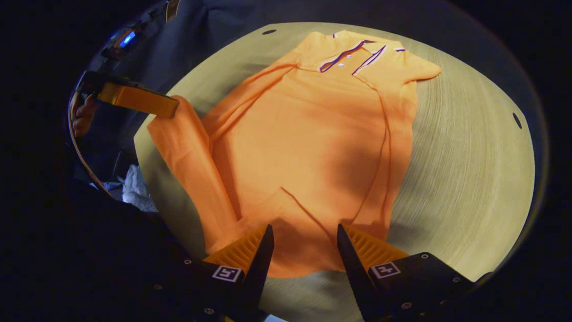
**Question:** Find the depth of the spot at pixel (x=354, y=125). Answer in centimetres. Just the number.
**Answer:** 16.6

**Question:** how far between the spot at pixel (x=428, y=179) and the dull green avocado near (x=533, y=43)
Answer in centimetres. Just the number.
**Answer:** Not in the image.

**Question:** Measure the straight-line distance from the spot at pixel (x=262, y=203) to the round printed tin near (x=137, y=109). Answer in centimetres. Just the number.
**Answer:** Not in the image.

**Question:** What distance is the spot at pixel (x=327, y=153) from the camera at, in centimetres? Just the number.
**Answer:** 16.2

